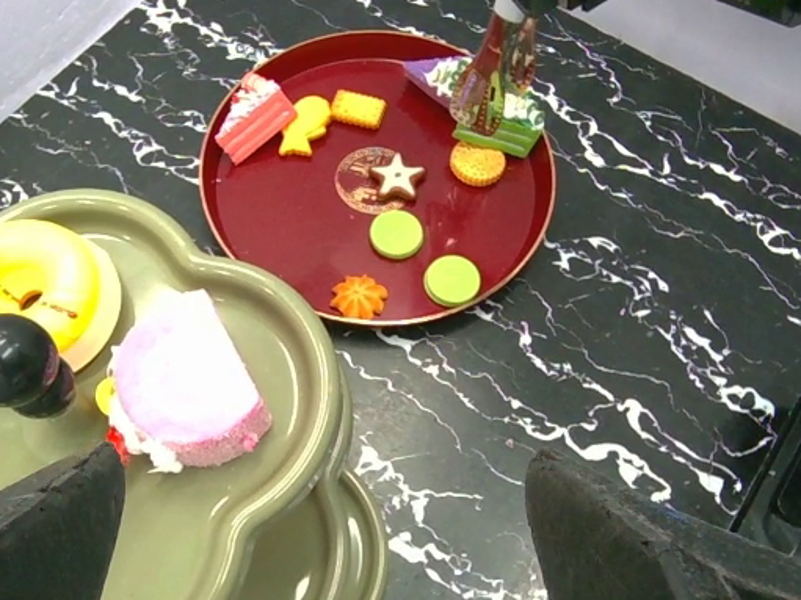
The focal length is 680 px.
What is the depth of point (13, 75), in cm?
62.5
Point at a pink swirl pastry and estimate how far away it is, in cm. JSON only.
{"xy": [190, 417], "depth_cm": 23.5}
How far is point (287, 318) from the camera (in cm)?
27.3
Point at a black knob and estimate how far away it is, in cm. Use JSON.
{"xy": [14, 373], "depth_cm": 20.0}
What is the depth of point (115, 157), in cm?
61.1
